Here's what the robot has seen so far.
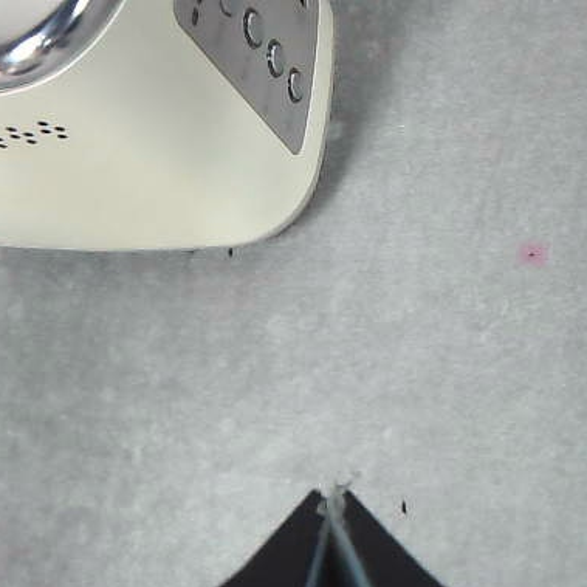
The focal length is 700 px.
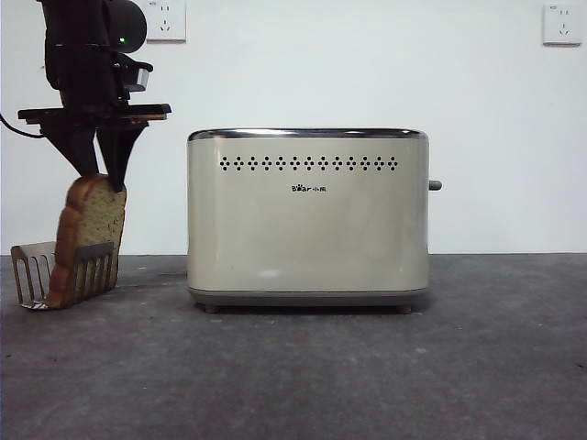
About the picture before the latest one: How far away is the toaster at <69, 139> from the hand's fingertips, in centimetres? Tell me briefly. Measured at the fingertips, my distance to the toaster at <69, 139> is 18.1 cm.
